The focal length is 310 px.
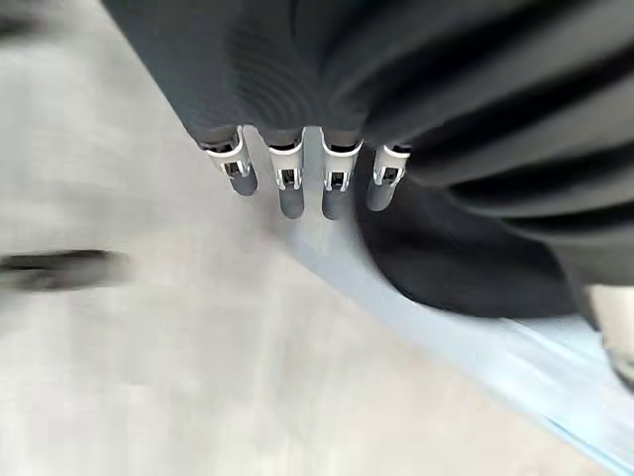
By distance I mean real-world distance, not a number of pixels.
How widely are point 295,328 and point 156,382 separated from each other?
30.6cm

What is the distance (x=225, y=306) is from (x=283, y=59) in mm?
635

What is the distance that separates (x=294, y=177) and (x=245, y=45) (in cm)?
10.5

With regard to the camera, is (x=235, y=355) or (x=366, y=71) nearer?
(x=366, y=71)

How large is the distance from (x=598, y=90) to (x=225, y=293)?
64.8 cm

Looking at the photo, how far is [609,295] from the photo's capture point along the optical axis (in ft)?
0.418

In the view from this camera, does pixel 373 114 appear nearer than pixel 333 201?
Yes

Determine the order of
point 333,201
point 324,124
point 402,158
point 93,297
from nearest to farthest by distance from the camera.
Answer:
1. point 324,124
2. point 402,158
3. point 333,201
4. point 93,297

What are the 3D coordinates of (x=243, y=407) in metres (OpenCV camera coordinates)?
(-0.194, 0.362, 0.744)

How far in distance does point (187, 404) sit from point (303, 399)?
0.285 m

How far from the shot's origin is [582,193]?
0.243 feet

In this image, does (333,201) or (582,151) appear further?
(333,201)

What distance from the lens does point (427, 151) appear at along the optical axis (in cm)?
8.7

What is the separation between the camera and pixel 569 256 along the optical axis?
0.380 ft

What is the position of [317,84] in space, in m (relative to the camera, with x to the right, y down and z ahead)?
(-0.001, -0.037, 0.067)

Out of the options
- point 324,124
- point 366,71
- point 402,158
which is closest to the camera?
point 366,71

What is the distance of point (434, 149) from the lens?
8.5 cm

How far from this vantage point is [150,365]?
0.625 m

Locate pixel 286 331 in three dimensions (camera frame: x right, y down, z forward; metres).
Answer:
(-0.087, 0.178, 0.723)

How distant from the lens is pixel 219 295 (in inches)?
24.99

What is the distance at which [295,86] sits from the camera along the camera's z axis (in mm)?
69

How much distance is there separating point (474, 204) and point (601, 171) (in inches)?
1.30

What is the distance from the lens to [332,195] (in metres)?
0.201
